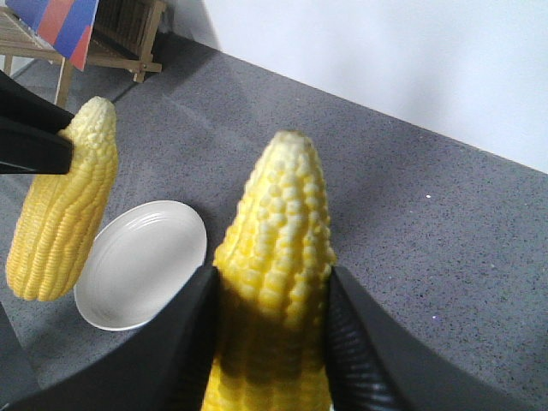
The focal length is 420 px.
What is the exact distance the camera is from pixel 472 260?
0.46m

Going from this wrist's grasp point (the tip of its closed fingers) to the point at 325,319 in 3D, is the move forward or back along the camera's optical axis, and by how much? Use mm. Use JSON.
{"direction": "back", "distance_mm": 33}

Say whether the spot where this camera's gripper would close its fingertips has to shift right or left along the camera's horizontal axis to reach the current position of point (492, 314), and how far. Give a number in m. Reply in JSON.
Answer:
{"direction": "right", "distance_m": 0.215}

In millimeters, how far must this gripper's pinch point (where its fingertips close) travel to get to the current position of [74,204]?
188

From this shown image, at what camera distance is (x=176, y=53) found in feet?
3.14

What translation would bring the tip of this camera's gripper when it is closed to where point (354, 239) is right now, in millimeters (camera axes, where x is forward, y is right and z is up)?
(404, 99, -29)

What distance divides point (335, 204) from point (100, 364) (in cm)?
50.7

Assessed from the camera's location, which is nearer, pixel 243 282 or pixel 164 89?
pixel 243 282

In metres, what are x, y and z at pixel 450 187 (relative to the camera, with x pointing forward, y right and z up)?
(0.526, 0.217, 0.006)

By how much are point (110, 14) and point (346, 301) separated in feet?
3.67

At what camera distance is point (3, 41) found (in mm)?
741

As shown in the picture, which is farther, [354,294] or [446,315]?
[446,315]

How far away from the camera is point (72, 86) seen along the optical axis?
3.358 ft

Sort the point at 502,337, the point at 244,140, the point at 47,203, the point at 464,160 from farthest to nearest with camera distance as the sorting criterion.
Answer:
1. the point at 244,140
2. the point at 464,160
3. the point at 502,337
4. the point at 47,203

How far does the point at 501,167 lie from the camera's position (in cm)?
52.2

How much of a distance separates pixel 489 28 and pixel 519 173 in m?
0.18

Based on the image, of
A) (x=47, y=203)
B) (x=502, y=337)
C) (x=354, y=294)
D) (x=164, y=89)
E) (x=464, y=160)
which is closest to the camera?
(x=354, y=294)

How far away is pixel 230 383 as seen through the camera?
0.336 ft

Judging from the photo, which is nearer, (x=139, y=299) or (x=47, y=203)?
(x=47, y=203)

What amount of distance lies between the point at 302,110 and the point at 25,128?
505 mm

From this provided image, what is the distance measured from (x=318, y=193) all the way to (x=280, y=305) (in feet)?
0.10

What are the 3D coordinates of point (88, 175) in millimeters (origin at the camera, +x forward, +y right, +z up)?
(252, -110, 10)

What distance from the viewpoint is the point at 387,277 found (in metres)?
0.48

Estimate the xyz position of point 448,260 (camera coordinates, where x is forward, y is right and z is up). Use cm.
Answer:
(47.1, 19.1, -7.6)

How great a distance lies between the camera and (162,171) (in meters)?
0.71

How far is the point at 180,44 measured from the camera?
3.207 feet

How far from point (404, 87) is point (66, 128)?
455mm
